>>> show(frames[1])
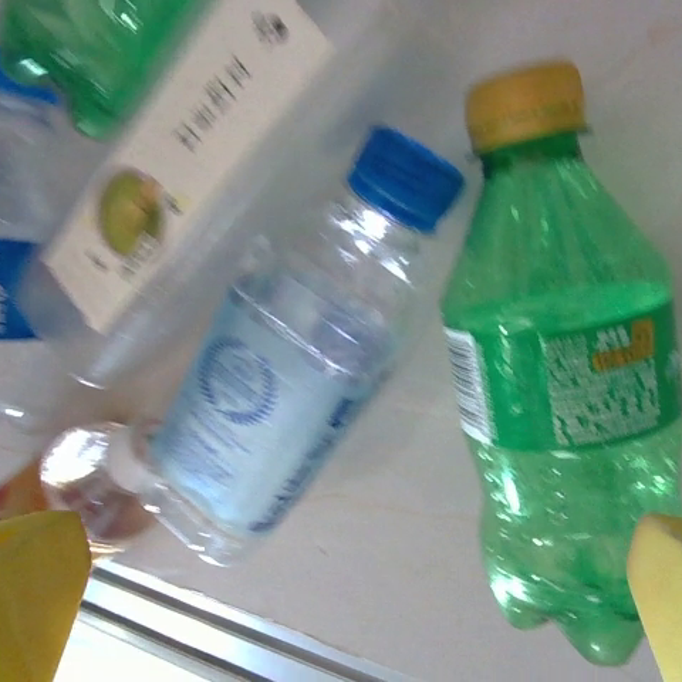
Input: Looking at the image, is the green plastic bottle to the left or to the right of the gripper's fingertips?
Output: left
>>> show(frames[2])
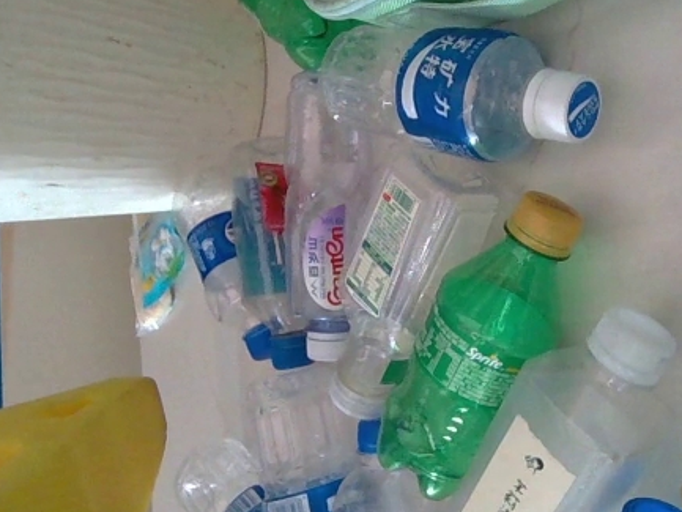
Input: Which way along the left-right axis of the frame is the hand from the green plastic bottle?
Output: left
